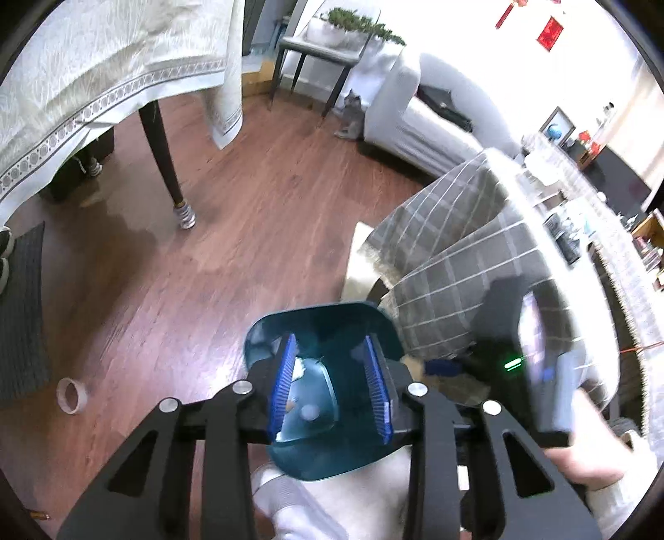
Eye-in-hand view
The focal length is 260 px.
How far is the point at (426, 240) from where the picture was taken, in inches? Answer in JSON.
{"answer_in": 14}
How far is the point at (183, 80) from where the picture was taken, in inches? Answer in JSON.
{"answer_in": 9}
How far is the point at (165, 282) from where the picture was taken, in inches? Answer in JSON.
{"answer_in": 21}
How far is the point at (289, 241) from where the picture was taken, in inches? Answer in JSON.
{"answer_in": 29}
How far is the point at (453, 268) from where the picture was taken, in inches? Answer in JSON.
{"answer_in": 11}
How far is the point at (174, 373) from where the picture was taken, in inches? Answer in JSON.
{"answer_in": 18}
